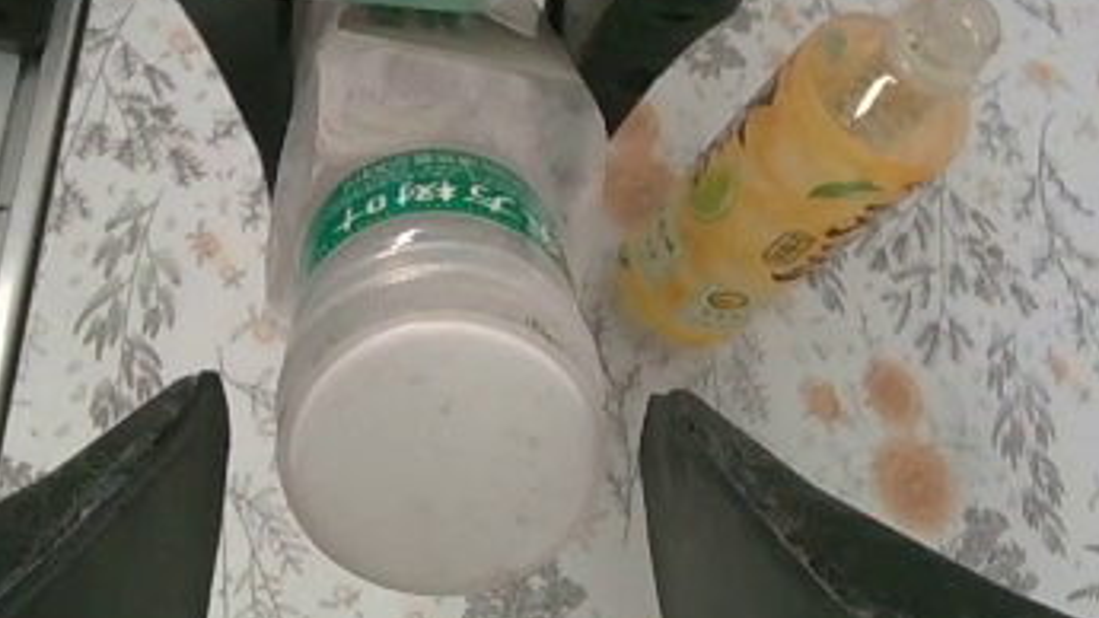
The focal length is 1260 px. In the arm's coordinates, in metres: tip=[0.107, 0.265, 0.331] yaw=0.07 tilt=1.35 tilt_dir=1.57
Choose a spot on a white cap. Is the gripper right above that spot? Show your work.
White cap: at (434, 450)
Spot straight below the gripper: (431, 414)
Error right in the image ≈ 0.001 m
Error up in the image ≈ -0.005 m
Image right, in the arm's axes = (cos(yaw), sin(yaw)) = (cos(0.07), sin(0.07)) = (0.998, 0.070)
Image up, in the arm's axes = (-sin(yaw), cos(yaw)) = (-0.070, 0.998)
Move = error right × image right + error up × image up = 0.001 × (0.998, 0.070) + (-0.005) × (-0.070, 0.998) = (0.001, -0.005) m
Goal = tip + move = (0.107, 0.265) + (0.001, -0.005) = (0.108, 0.260) m
Distance to move = √(0.001² + (-0.005)²) = 0.005 m
Lined up (within 0.02 m)? 0.005 < 0.02, so yes
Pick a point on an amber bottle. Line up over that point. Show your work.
Amber bottle: at (807, 170)
Spot straight below the gripper: (431, 414)
Error right in the image ≈ 0.176 m
Error up in the image ≈ 0.161 m
Image right, in the arm's axes = (cos(yaw), sin(yaw)) = (cos(0.07), sin(0.07)) = (0.998, 0.070)
Image up, in the arm's axes = (-sin(yaw), cos(yaw)) = (-0.070, 0.998)
Move = error right × image right + error up × image up = 0.176 × (0.998, 0.070) + 0.161 × (-0.070, 0.998) = (0.164, 0.173) m
Goal = tip + move = (0.107, 0.265) + (0.164, 0.173) = (0.271, 0.438) m
Distance to move = √(0.164² + 0.173²) = 0.238 m
Lined up before the move (within 0.02 m)? 0.238 ≥ 0.02, so no
